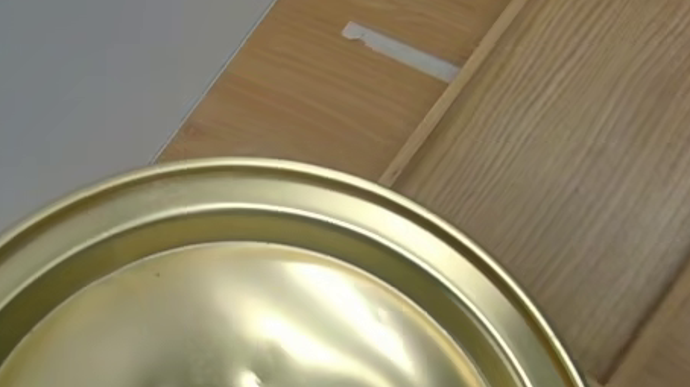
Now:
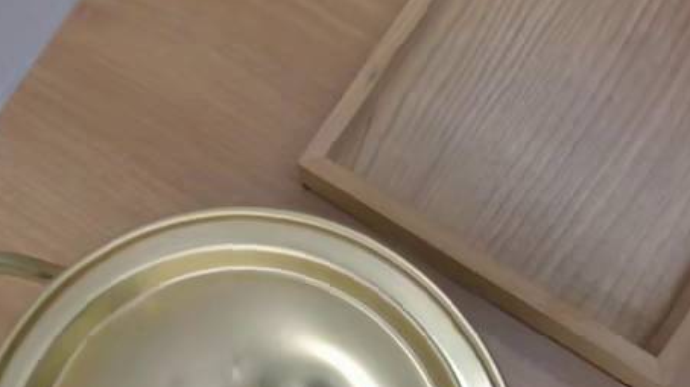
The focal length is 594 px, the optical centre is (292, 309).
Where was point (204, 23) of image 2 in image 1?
[275, 139]
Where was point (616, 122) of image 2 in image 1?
[581, 208]
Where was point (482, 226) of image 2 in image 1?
hidden
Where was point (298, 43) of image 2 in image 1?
[343, 152]
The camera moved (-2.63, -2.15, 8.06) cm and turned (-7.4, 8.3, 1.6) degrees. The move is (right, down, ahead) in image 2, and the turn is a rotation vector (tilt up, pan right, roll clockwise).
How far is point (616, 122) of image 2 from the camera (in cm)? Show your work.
In image 1: (581, 208)
Lens distortion: small
With the camera's turn undone = (581, 208) rotated by (7.4, -8.3, -1.6) degrees = (484, 128)
Disparity in x = 484 - 616 = -132 px
Pixels from centre = 484 - 292 = 192 px
Depth = (focal length × move right - pixels from centre × move ahead) / disparity = (594 × (-2.63) - 192 × 8.06) / (-132) = (-1562.22 - 1547.52) / (-132) = -3109.74 / (-132) = 23.6 cm
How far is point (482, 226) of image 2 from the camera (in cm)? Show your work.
In image 1: hidden, so can't triangulate
Depth by eye ≈ 23.8 cm
